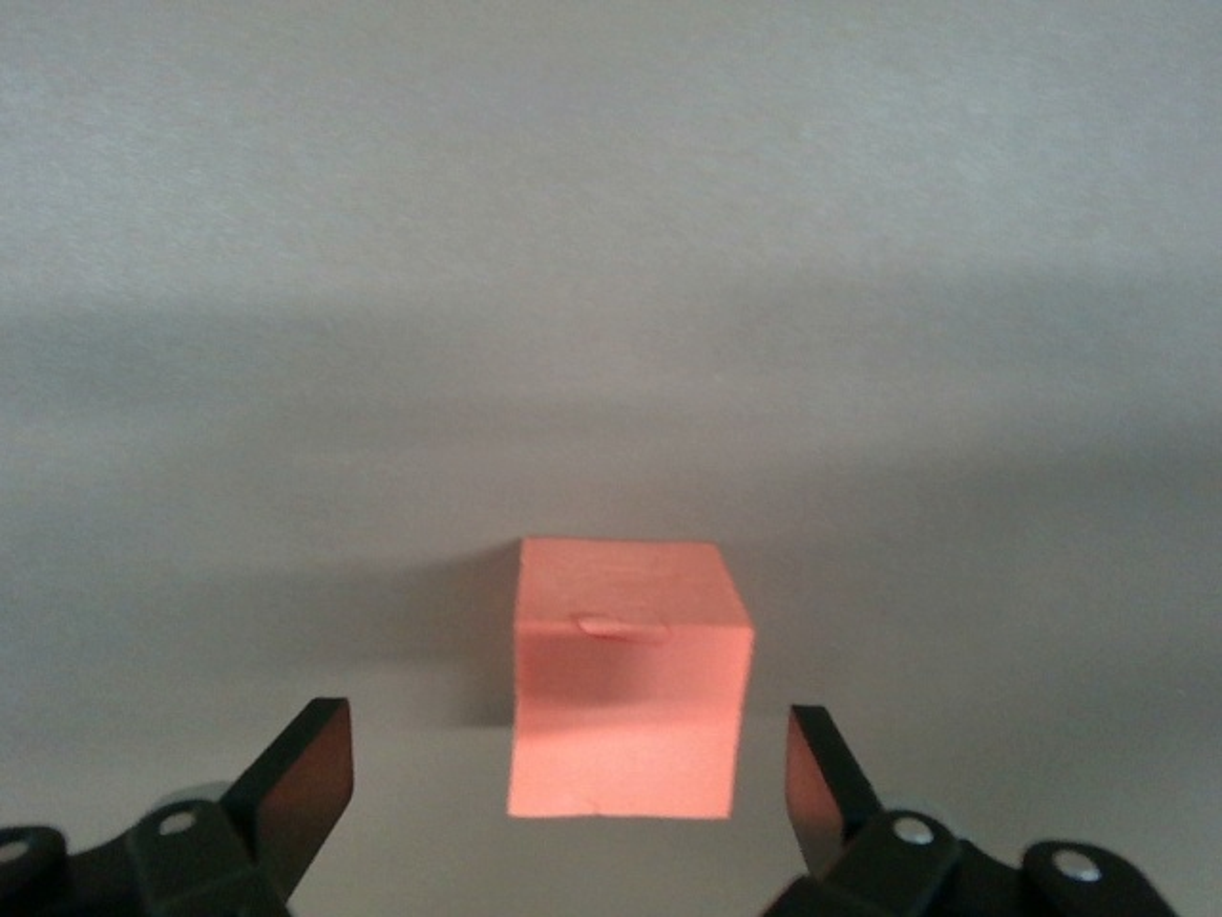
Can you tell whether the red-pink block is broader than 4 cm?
yes
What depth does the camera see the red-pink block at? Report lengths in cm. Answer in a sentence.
The red-pink block sits about 18.4 cm away.
